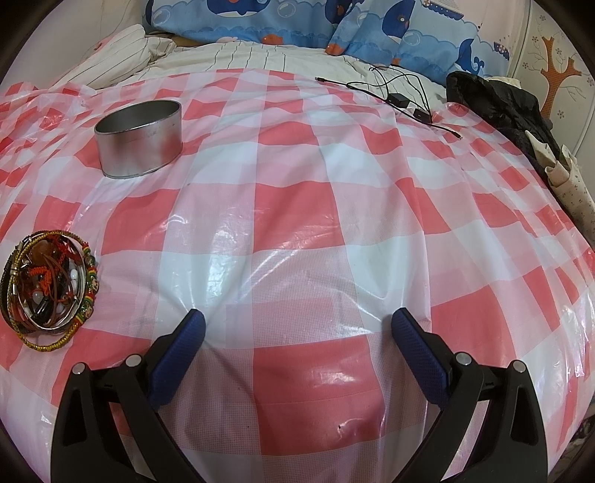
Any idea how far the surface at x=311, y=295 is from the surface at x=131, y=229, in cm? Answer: 12.4
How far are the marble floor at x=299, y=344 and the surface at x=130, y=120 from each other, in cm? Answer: Not found
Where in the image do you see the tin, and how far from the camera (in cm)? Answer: x=139, y=139, 14.7 cm
